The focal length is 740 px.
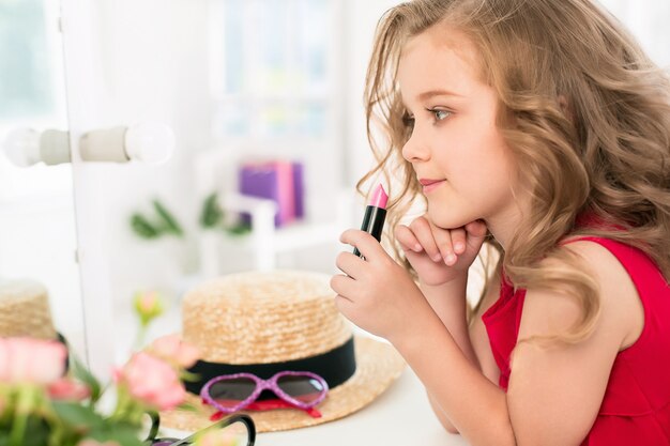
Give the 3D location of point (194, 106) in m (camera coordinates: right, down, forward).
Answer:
(-0.58, -0.48, 3.07)

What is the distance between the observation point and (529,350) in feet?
2.19

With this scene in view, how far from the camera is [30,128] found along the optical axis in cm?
71

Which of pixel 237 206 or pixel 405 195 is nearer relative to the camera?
pixel 405 195

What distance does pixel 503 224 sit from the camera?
792 millimetres

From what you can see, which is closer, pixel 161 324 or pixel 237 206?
pixel 161 324

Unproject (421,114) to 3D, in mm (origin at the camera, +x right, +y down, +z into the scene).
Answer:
(86, -108, 741)

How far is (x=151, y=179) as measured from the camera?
2.91m

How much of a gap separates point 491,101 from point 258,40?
2571mm

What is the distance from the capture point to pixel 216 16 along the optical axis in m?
3.06

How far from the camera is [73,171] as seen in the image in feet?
2.65

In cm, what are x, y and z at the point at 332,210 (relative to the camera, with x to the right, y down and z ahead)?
(-1, -5, 315)

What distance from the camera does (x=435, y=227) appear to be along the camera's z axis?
834 mm

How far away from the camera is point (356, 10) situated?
285cm

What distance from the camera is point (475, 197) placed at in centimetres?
74

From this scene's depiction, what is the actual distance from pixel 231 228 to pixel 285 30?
35.3 inches

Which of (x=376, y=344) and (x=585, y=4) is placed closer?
(x=585, y=4)

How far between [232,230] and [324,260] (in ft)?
1.58

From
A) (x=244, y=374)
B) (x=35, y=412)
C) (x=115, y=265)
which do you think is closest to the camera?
(x=35, y=412)

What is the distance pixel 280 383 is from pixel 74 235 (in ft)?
0.94

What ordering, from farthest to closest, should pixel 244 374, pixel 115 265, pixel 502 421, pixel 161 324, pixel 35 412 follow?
1. pixel 115 265
2. pixel 161 324
3. pixel 244 374
4. pixel 502 421
5. pixel 35 412

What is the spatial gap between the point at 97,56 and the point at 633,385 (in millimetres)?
2366

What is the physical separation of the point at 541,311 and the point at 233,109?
264cm
